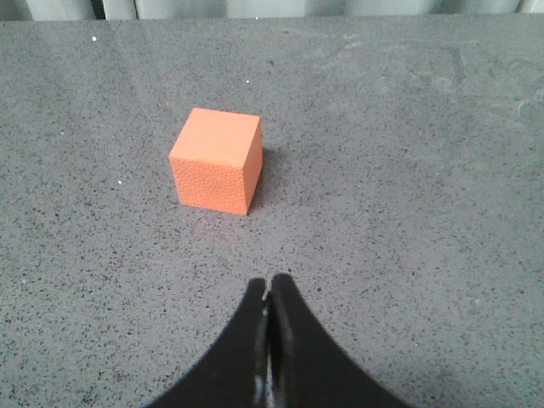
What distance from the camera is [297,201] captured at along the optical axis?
0.368m

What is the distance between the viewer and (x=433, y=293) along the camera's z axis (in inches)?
12.21

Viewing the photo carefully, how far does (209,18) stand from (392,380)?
52.3 centimetres

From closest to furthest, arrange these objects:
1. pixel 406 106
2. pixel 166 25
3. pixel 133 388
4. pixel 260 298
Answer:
1. pixel 260 298
2. pixel 133 388
3. pixel 406 106
4. pixel 166 25

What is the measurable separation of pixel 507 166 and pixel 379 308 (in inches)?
7.83

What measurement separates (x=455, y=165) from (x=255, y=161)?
0.189m

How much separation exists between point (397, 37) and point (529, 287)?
0.351 m

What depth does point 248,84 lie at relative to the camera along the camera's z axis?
0.478 metres

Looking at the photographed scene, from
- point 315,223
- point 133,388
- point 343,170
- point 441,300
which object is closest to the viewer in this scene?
point 133,388

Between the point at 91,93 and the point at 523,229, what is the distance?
1.471ft

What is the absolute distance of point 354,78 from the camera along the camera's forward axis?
483 mm

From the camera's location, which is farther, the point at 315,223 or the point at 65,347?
the point at 315,223

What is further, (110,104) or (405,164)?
(110,104)

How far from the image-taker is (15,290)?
12.43 inches

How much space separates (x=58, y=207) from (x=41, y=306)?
0.093m

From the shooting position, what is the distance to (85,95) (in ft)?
1.534

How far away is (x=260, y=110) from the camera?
449 millimetres

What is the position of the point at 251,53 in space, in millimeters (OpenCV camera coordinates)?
(-22, -173, 518)

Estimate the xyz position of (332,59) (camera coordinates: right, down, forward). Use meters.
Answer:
(0.077, -0.162, 0.508)

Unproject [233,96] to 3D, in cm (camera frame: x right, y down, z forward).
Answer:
(-4.0, -10.8, 46.5)

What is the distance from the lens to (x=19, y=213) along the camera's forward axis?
0.362m

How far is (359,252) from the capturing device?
0.334m
